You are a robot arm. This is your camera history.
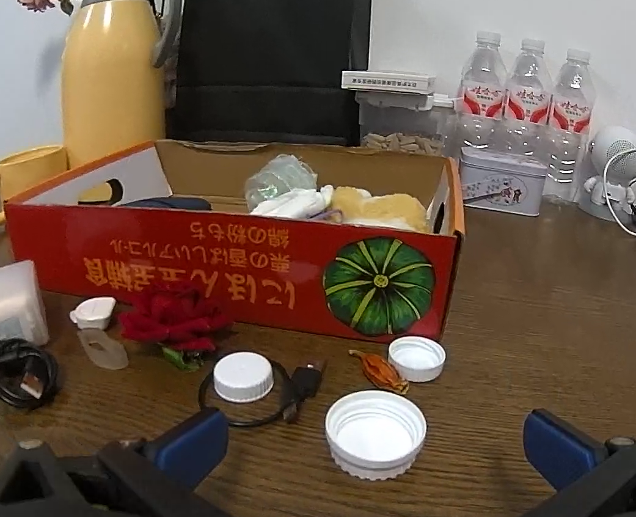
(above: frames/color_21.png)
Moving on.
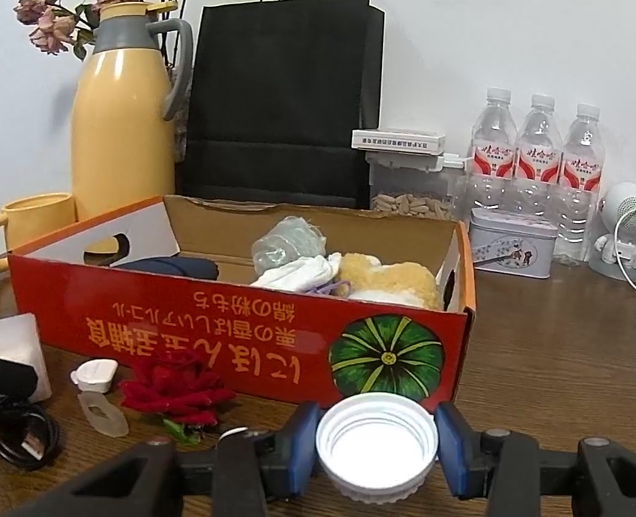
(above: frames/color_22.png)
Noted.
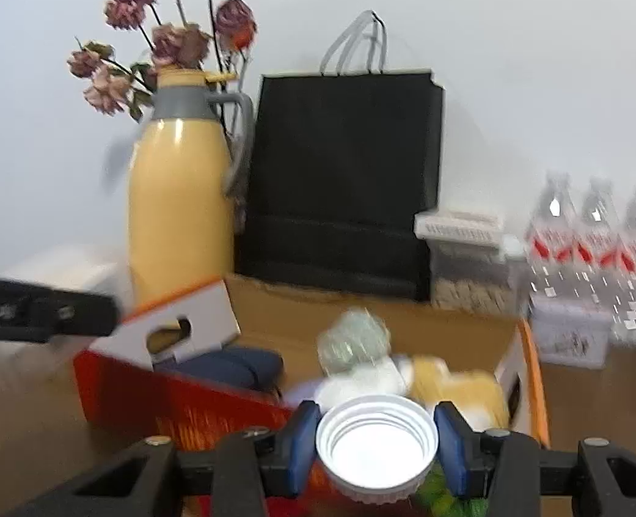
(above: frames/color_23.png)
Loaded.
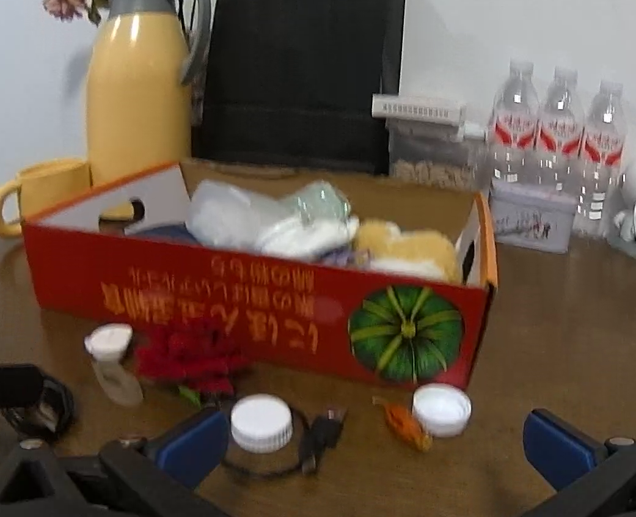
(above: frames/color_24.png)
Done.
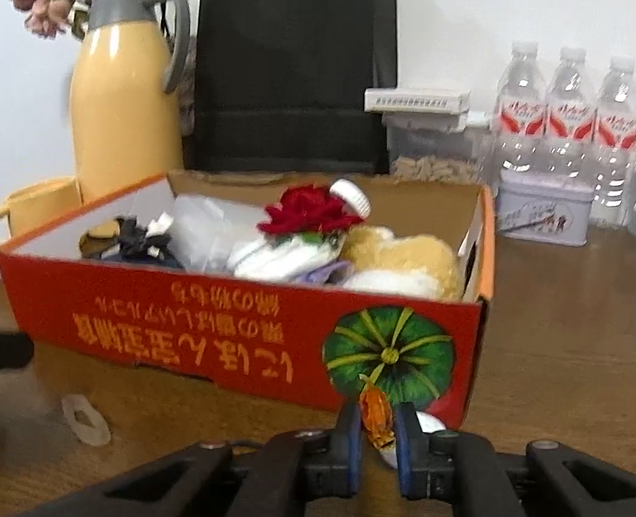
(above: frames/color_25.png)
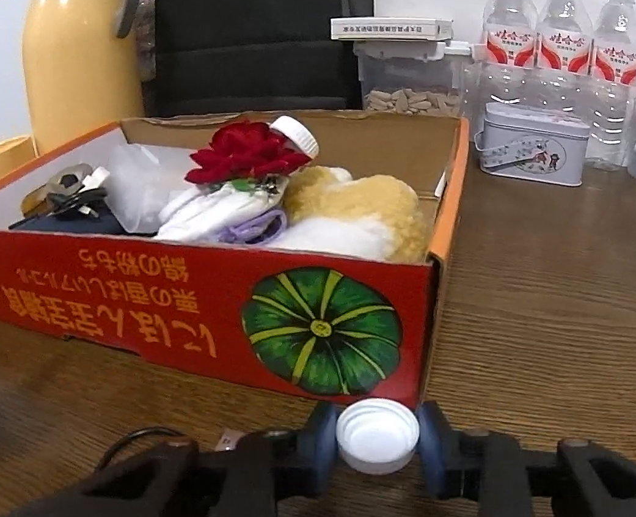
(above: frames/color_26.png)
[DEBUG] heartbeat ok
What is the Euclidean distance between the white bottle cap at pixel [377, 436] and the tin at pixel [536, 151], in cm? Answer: 37.3
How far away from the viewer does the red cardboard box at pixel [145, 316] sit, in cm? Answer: 18.7
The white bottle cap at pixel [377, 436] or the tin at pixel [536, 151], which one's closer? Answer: white bottle cap
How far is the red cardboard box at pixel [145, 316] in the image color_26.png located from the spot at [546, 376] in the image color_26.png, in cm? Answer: 18.2
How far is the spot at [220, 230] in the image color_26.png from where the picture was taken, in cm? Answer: 20.2
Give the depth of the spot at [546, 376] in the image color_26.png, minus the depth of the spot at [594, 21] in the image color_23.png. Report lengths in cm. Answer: -32.4
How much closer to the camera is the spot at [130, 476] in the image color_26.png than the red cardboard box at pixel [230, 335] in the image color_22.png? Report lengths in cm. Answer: 17.4
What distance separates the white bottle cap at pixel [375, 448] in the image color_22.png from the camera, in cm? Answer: 11.5
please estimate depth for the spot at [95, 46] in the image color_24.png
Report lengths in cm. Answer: 47.9
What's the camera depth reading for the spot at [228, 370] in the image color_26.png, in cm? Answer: 18.8
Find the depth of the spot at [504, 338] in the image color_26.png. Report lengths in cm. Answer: 20.9
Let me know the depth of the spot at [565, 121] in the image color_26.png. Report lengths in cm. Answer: 38.2
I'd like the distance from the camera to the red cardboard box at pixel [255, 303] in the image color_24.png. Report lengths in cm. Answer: 24.8
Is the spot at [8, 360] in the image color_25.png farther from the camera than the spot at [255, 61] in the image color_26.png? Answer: No.
